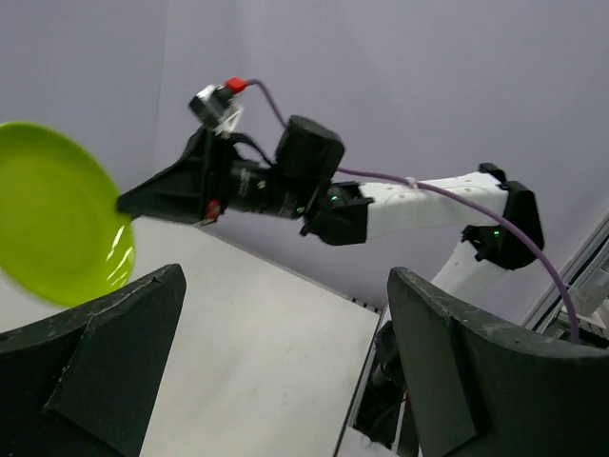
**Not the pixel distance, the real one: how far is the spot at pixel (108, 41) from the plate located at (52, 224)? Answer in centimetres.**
62.9 cm

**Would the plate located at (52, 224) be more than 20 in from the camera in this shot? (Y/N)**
N

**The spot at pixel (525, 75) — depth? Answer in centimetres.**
66.6 cm

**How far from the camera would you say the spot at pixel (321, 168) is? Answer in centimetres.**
42.1 cm

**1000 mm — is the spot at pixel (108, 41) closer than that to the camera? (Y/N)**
Y

